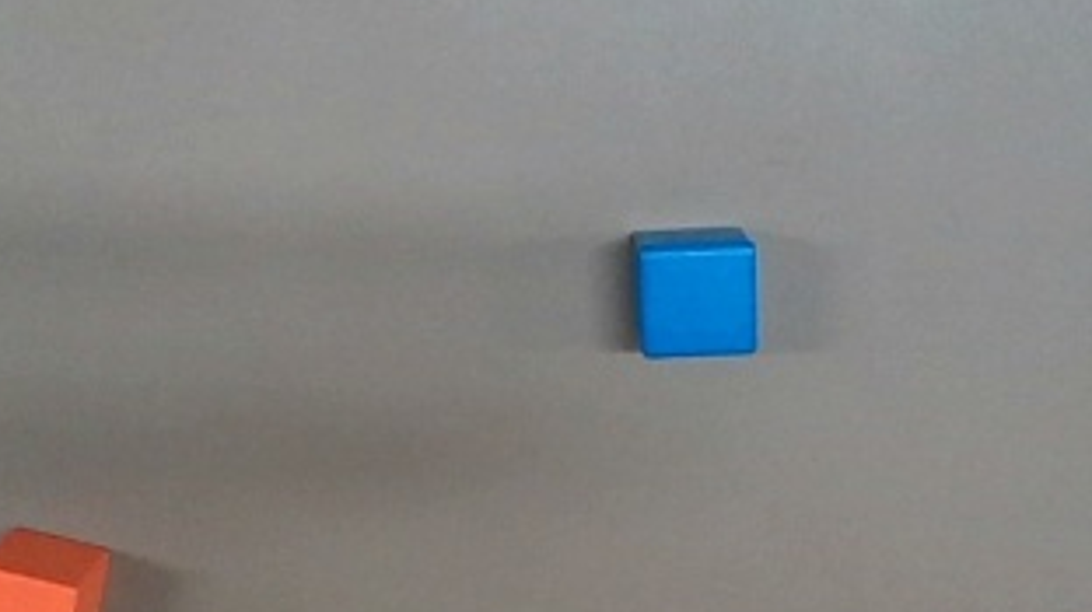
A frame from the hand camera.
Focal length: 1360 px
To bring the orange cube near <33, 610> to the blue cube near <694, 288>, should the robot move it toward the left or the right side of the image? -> right
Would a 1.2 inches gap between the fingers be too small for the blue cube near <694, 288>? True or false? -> True.
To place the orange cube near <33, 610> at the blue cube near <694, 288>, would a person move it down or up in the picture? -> up
